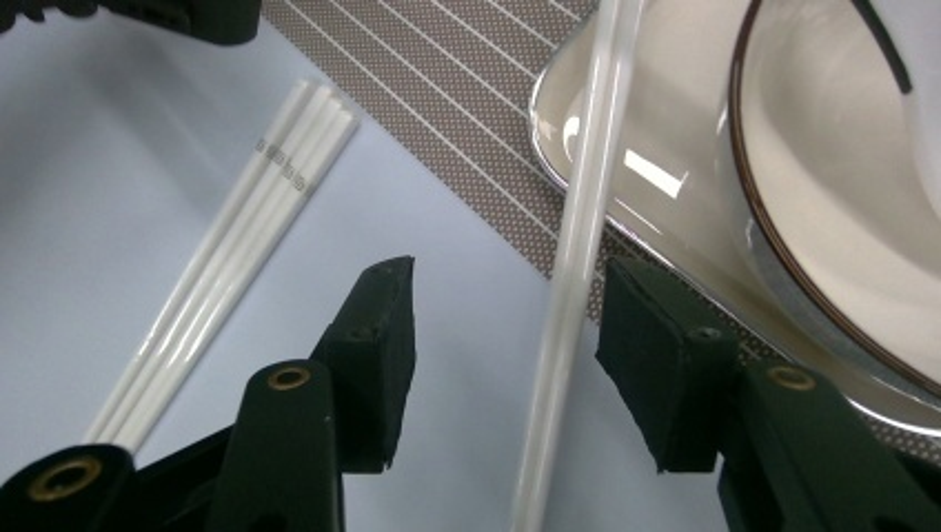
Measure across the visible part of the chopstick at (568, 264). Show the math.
True size ~ 1.1 cm
Edge pixels: (555, 262), (592, 269)
Size in the image = sqrt((592 - 555)**2 + (269 - 262)**2) = 38 px
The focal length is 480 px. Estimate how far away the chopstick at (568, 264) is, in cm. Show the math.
Depth = focal length * true size / size in the image = 480 * 1.1 / 38 = 13.9 cm
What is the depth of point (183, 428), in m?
0.199
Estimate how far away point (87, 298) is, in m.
0.226
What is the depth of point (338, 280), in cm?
18.6
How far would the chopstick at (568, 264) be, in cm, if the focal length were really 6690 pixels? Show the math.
Depth = focal length * true size / size in the image = 6690 * 1.1 / 38 = 193.7 cm
